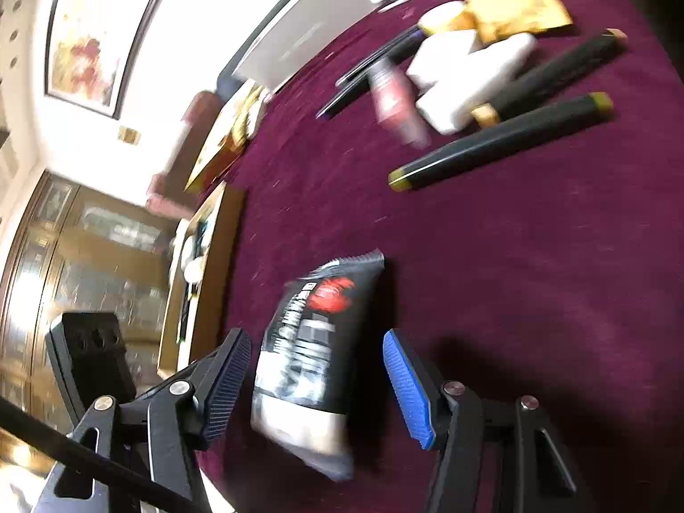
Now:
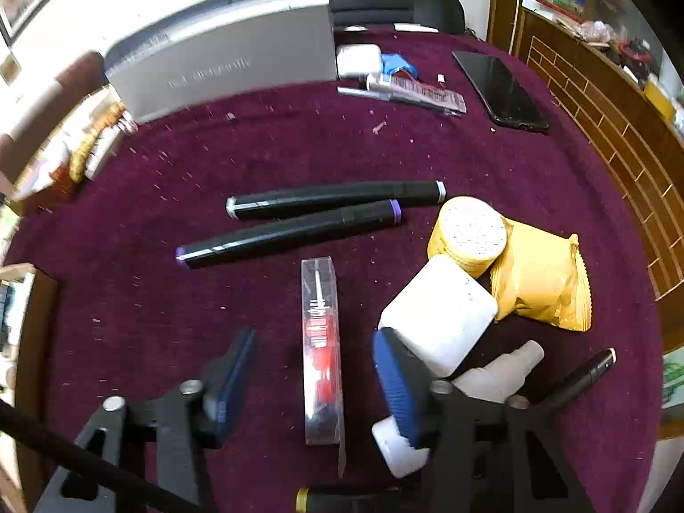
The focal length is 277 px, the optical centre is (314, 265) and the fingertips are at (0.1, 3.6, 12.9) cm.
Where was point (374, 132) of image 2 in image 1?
[409, 17]
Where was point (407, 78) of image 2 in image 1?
out of view
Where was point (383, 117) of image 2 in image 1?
[411, 8]
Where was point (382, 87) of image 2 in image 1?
out of view
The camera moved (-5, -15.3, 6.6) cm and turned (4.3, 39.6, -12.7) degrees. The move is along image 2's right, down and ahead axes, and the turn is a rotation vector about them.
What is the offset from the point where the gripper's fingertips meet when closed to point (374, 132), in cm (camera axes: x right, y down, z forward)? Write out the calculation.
Match in image 1: (409, 17)
Lens distortion: too large to triangulate
Estimated depth ≈ 20.8 cm
Right of the camera ≈ 5.0 cm
Down from the camera ≈ -11.1 cm
From the fingertips = (right, down, depth) - fingertips = (5.0, -11.1, 20.8) - (0.1, 3.6, 12.9) = (4.9, -14.7, 7.9) cm
Between the fingers? no
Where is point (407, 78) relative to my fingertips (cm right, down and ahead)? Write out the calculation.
Match in image 1: out of view, so can't triangulate
Estimated depth ≈ 22.4 cm
Right of the camera ≈ 9.5 cm
Down from the camera ≈ -19.2 cm
From the fingertips = (right, down, depth) - fingertips = (9.5, -19.2, 22.4) - (0.1, 3.6, 12.9) = (9.4, -22.8, 9.5) cm
Between the fingers? no
